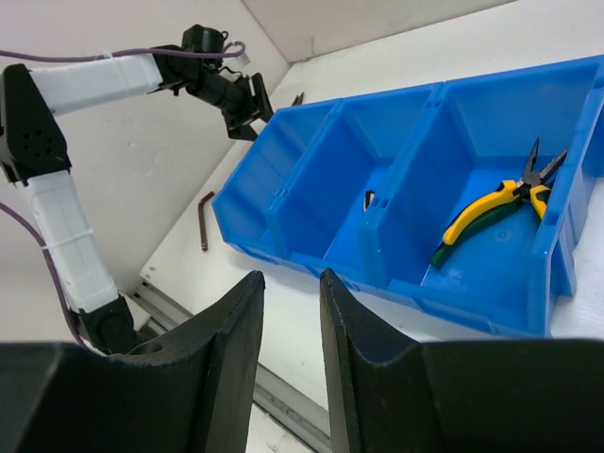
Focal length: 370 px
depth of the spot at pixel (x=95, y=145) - 76 cm
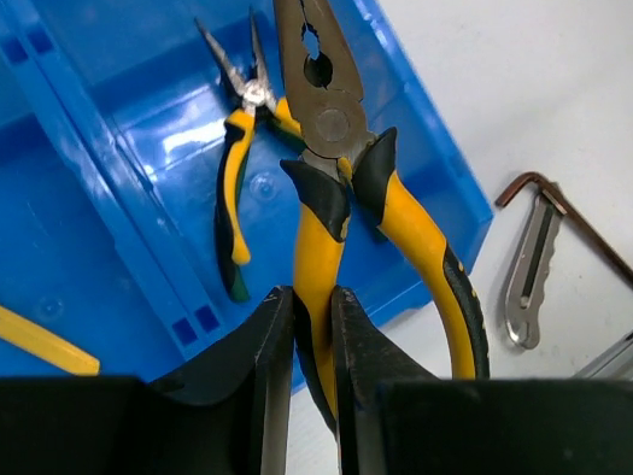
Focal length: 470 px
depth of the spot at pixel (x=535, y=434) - 3 cm
